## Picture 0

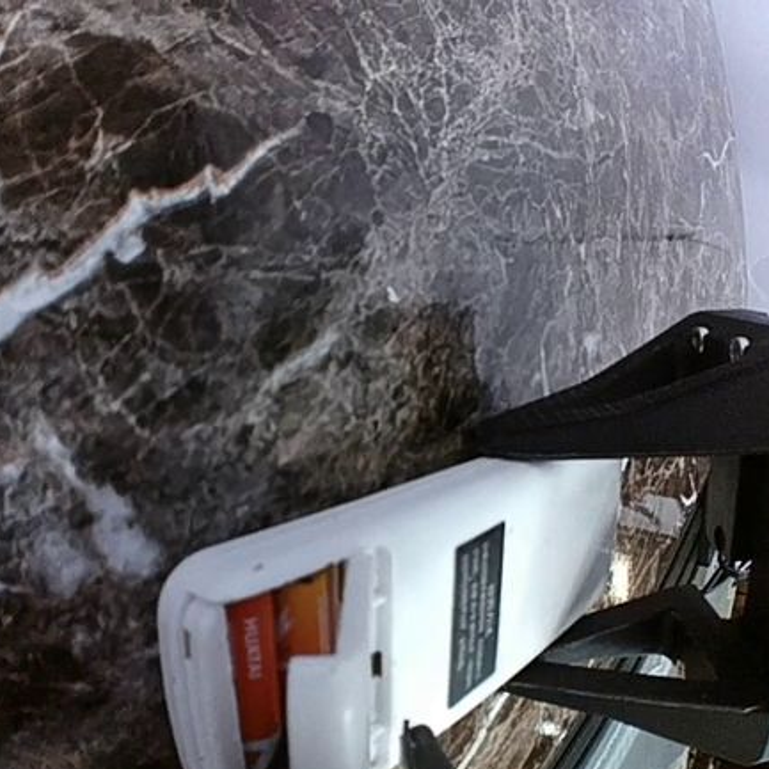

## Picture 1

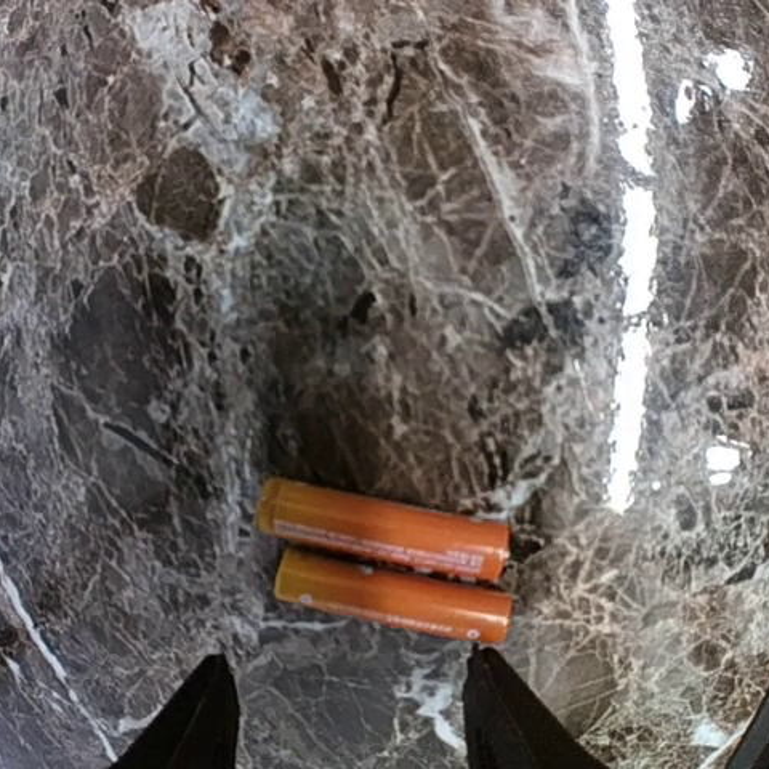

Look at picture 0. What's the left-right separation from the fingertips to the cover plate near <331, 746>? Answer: left: 0.4cm
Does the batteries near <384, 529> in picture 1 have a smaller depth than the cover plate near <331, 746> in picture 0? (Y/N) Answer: N
